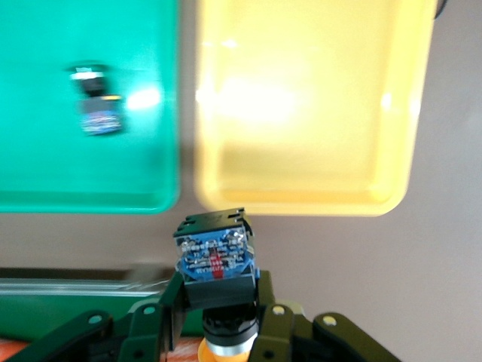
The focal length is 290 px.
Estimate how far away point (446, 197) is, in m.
0.416
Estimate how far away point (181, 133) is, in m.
0.359
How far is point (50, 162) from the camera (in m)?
0.349
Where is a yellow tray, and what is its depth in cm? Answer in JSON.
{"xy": [310, 84], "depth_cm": 36.3}
